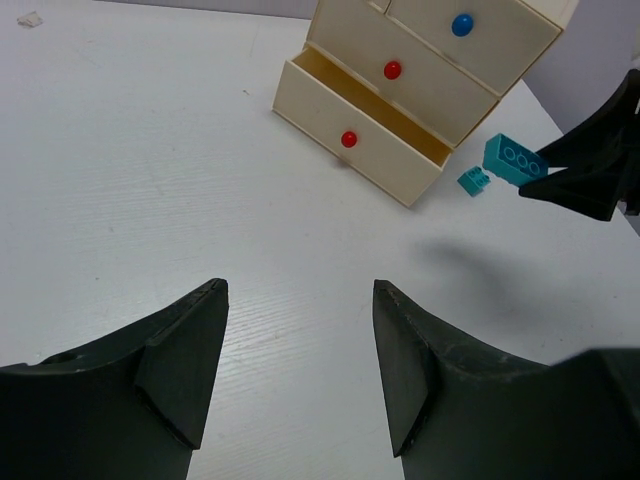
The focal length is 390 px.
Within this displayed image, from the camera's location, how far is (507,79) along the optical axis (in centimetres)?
38.6

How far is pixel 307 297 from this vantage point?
0.41m

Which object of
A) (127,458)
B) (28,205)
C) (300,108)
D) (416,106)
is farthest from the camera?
(300,108)

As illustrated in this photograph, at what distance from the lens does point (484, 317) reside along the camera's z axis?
0.47 m

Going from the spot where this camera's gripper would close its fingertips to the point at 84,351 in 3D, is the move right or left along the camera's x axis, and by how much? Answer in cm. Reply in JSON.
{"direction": "left", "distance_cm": 4.2}

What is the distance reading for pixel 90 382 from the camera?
6.0 centimetres

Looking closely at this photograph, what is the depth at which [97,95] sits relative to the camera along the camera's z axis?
1.479 ft

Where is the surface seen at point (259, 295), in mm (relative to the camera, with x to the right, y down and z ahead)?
(-53, 52, 396)

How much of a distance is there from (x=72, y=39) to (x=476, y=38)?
46.9 cm

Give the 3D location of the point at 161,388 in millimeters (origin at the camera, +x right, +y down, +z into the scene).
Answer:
(-33, 32, 87)

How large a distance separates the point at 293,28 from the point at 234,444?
59.5cm

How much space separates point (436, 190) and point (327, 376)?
30.9cm

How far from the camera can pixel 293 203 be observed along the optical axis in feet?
1.52

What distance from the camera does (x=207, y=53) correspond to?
0.54 metres

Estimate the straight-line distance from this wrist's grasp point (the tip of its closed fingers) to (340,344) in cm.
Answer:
26.3

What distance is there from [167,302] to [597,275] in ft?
1.92

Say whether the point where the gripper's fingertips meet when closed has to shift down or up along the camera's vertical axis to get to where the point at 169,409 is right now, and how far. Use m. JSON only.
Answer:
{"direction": "down", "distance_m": 0.022}

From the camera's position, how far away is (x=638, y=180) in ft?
0.98

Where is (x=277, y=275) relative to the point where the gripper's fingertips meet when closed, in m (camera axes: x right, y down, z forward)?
(-0.031, 0.016, 0.263)

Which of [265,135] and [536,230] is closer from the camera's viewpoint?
[265,135]

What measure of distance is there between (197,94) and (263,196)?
0.555 ft

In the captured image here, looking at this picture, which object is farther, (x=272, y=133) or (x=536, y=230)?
(x=536, y=230)

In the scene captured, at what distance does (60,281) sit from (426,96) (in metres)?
0.42

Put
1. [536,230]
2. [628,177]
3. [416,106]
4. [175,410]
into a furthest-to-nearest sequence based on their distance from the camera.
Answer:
[536,230], [416,106], [628,177], [175,410]

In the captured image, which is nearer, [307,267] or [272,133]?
[307,267]

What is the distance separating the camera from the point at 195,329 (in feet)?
0.36

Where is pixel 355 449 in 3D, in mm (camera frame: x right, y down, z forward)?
(39, 186, 353)
